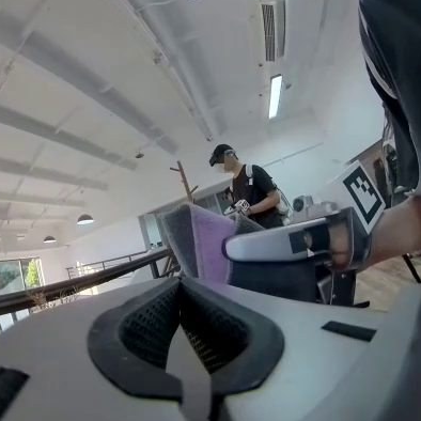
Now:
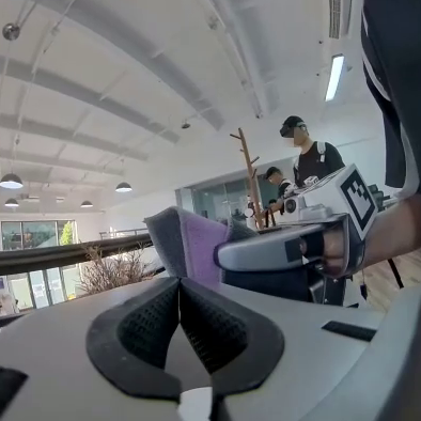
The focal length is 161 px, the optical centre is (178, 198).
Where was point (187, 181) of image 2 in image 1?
[148, 207]
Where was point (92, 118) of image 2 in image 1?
[48, 151]
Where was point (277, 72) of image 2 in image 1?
[222, 97]
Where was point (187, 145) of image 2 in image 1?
[145, 172]
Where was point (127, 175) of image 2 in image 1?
[88, 207]
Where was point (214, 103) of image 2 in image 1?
[166, 130]
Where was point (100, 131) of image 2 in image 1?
[58, 164]
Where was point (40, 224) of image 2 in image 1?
[3, 264]
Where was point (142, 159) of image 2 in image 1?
[102, 189]
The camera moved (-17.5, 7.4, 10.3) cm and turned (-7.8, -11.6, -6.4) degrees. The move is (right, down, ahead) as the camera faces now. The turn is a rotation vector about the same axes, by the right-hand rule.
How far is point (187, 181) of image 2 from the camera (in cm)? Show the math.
In image 1: (148, 207)
Lens distortion: small
With the camera's turn undone = (148, 207) rotated by (7.8, 11.6, 6.4) degrees = (181, 184)
Disparity in x = 181 − 187 = -6 px, too small to triangulate
Depth ≈ 516.3 cm
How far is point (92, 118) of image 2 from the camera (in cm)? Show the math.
In image 1: (48, 151)
Lens distortion: too large to triangulate
Depth ≈ 352.3 cm
